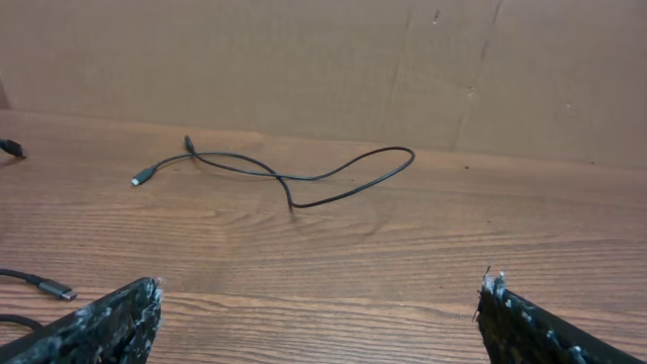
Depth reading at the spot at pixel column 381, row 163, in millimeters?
561 mm.
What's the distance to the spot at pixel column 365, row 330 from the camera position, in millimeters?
279 mm.
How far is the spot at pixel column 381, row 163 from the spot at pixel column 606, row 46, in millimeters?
443 mm.
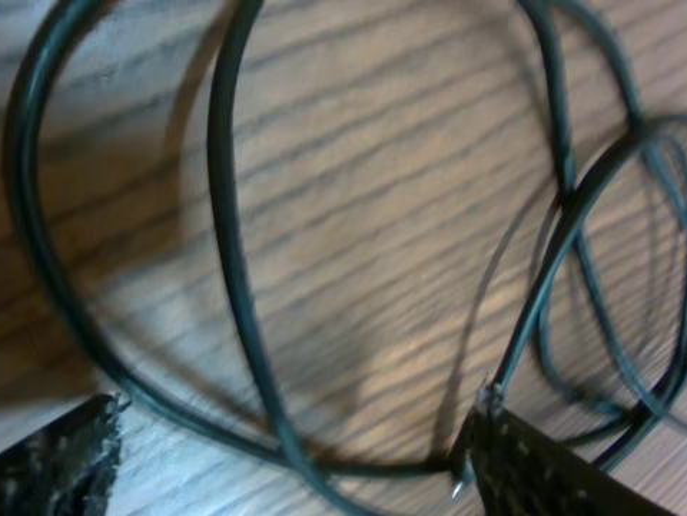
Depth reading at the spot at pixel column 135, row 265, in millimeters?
98 mm.
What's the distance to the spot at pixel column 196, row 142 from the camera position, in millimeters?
98 mm.
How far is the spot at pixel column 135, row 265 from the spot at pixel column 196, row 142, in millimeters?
30 mm.
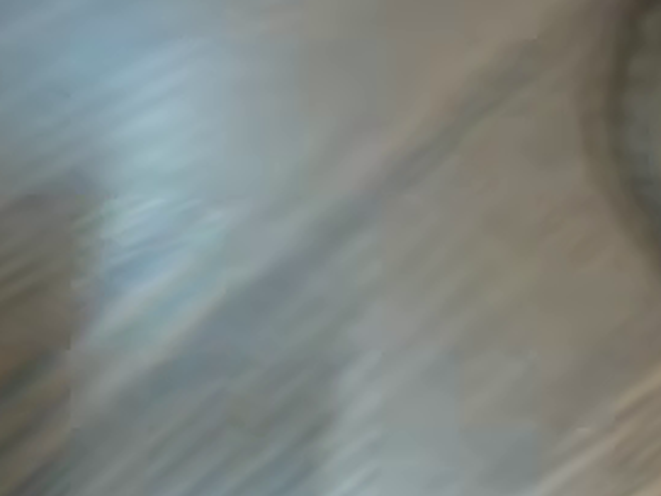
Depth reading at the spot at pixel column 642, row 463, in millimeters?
250 mm.
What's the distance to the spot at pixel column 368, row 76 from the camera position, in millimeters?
213 mm.
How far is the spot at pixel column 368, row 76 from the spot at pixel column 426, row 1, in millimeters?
27 mm.
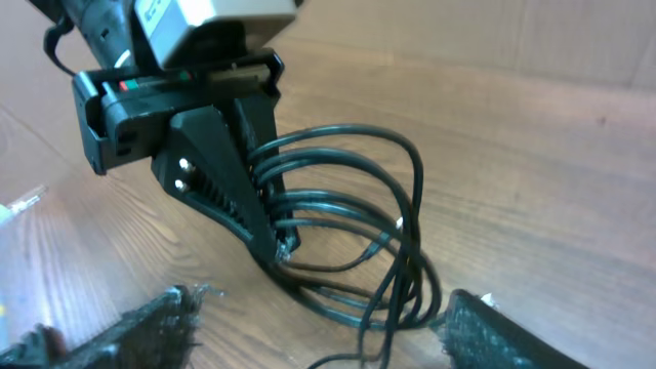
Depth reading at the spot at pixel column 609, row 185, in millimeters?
368 mm.
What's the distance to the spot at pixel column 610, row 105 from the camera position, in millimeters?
438 mm.
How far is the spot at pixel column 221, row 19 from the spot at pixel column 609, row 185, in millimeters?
441 mm.
